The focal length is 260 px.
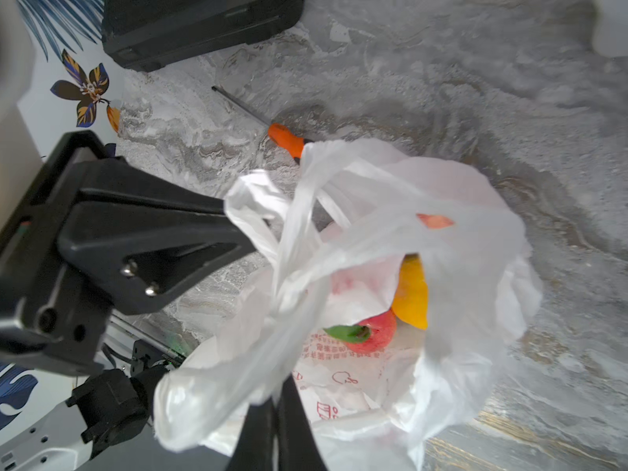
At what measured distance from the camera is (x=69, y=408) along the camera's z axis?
290mm

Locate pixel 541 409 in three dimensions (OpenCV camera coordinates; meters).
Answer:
(0.208, 0.150, 0.281)

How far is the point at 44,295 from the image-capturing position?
3.06 inches

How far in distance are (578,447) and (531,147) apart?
0.837 feet

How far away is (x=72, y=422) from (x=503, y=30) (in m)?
0.623

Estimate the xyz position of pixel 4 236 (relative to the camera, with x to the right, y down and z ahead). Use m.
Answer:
(-0.112, 0.000, 0.081)

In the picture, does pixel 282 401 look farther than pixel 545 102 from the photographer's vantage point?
No

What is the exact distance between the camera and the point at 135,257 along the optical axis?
106 millimetres

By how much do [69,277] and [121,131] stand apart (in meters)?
0.563

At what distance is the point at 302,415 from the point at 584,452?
1.108ft

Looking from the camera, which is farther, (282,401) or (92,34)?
(92,34)

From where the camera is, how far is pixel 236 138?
1.314 ft

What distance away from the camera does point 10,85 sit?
58mm

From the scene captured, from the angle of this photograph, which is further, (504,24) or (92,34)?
(92,34)

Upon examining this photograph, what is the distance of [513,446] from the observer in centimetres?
28.8

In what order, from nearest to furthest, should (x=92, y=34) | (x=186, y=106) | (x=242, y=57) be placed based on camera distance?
1. (x=242, y=57)
2. (x=186, y=106)
3. (x=92, y=34)

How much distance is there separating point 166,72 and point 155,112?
70 mm

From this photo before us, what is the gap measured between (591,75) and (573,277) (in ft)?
0.555

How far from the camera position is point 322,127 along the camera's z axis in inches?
13.89

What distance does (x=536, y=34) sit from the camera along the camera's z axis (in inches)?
11.17

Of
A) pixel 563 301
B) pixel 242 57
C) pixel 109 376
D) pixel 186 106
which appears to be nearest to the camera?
pixel 563 301

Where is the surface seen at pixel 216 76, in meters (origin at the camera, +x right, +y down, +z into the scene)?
(-0.164, -0.246, 0.415)

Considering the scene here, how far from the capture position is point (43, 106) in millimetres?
426
